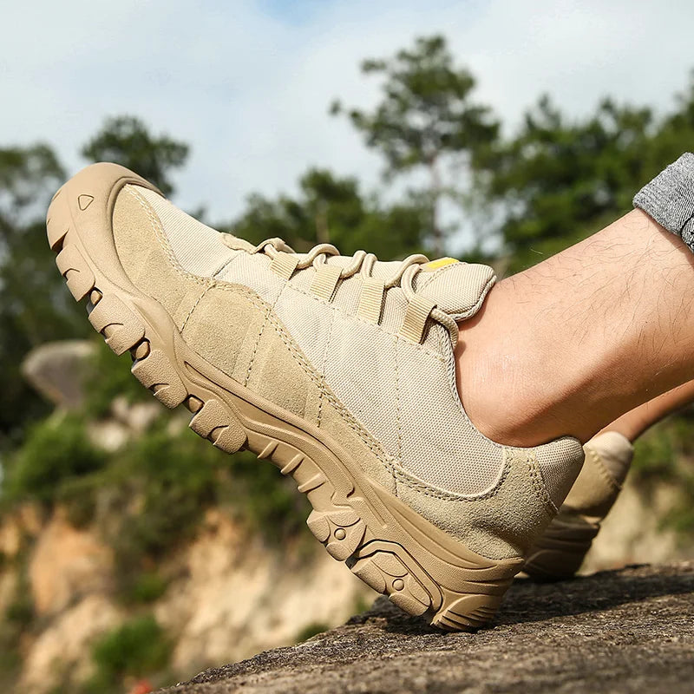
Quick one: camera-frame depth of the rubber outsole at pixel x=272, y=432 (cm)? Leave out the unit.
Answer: 57.7
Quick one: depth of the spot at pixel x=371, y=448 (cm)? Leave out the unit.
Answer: 57.0
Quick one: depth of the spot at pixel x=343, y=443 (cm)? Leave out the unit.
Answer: 57.2
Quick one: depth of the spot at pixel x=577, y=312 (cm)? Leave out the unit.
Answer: 55.9
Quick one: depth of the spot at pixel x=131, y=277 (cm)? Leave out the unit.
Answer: 60.6
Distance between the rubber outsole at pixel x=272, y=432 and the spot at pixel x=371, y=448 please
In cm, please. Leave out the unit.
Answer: 4.9
